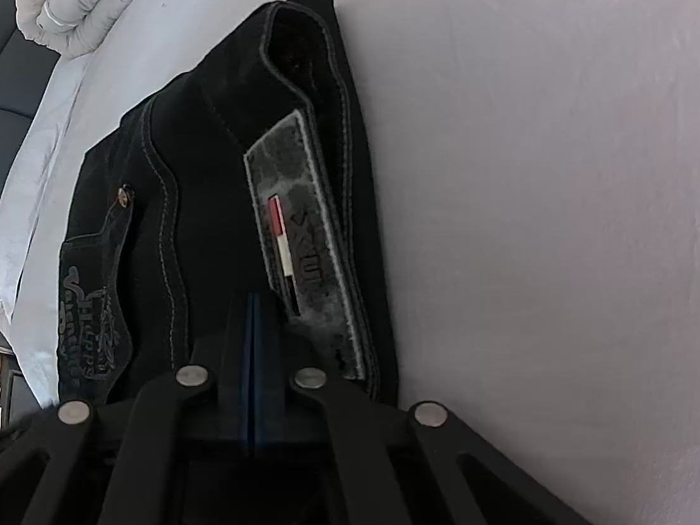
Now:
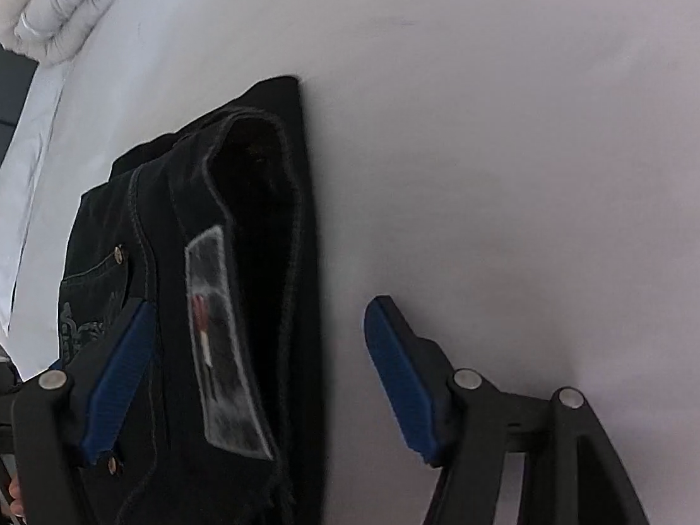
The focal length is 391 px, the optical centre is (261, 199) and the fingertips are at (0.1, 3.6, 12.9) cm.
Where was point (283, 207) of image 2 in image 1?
[326, 109]
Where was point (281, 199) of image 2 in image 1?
[323, 101]
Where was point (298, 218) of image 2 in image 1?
[345, 115]
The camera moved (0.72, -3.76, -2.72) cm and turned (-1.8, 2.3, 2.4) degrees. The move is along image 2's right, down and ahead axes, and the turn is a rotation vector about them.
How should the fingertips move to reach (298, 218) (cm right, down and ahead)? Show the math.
Same point in image 1: (345, 115)
Lens distortion: small
With the camera's turn undone = (345, 115) rotated by (1.8, -2.3, -2.4) degrees = (325, 100)
Shift in y = 100 - 218 = -118 px
Pixels from centre = 100 - 199 = -99 px
Depth = (focal length * move down - pixels from centre * move ahead) / shift = (391 * (-3.76) - (-99) * (-2.72)) / (-118) = (-1470.16 - 269.28) / (-118) = -1739.44 / (-118) = 14.7 cm
Right of the camera = (x - centre x) * depth / focal length = (298 - 261) * 14.7 / 391 = 1.4 cm
Down from the camera = (y - centre y) * depth / focal length = (218 - 199) * 14.7 / 391 = 0.7 cm
Offset = (right, down, depth) - fingertips = (1.4, 0.7, 14.7) - (0.1, 3.6, 12.9) = (1.3, -2.9, 1.8) cm
Between the fingers? no
